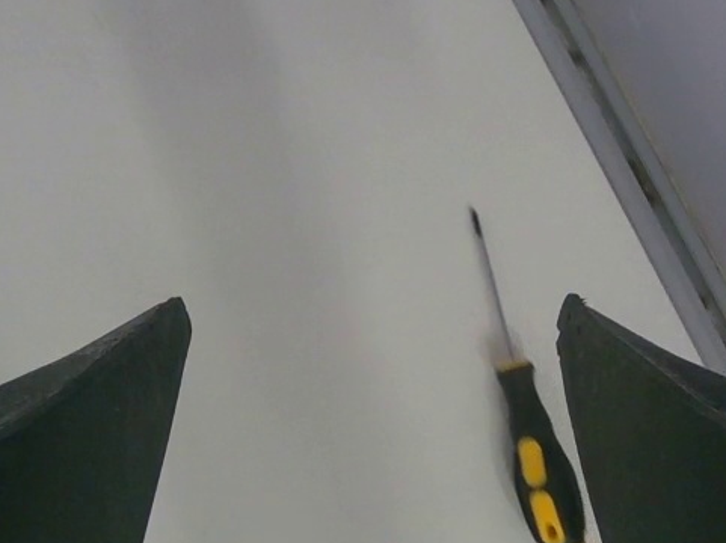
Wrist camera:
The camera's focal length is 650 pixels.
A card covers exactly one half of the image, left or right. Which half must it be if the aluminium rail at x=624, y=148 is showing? left
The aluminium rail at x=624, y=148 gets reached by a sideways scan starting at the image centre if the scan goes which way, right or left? right
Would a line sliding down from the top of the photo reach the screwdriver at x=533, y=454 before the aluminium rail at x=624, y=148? no
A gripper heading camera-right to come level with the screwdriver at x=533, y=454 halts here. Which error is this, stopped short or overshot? stopped short
